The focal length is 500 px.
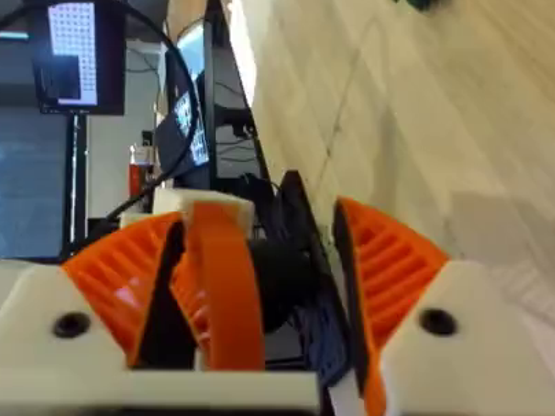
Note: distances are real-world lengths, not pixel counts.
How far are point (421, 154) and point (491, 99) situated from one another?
2.47 inches

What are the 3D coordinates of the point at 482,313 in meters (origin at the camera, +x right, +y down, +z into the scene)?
(0.047, 0.024, 0.120)

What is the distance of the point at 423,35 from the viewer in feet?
1.042

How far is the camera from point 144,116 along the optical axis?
2.556m

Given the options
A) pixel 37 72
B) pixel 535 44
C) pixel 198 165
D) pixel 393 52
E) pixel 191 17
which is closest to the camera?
pixel 535 44

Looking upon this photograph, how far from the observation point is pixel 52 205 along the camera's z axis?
2173 millimetres

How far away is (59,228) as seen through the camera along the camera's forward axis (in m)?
2.138

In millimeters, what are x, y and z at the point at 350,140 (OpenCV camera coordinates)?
(58, -54, 405)

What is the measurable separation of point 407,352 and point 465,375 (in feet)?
0.038

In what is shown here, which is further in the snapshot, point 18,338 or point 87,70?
point 87,70

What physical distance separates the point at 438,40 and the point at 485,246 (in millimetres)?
125

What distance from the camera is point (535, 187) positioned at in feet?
0.800

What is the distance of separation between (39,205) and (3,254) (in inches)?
10.40

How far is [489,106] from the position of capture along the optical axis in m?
0.268

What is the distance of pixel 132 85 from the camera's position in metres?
2.597

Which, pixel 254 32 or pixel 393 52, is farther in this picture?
pixel 254 32

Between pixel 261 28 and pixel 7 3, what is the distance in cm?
245.8

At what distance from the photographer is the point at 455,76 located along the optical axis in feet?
0.957

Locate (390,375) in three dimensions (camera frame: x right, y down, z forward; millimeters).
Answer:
(22, 33, 104)

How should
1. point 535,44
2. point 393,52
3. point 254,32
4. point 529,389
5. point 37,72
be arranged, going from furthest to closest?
1. point 37,72
2. point 254,32
3. point 393,52
4. point 535,44
5. point 529,389

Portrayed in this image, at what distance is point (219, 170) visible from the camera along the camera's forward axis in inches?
32.55

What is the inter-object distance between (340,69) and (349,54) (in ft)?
0.060

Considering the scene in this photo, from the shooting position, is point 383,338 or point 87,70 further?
point 87,70
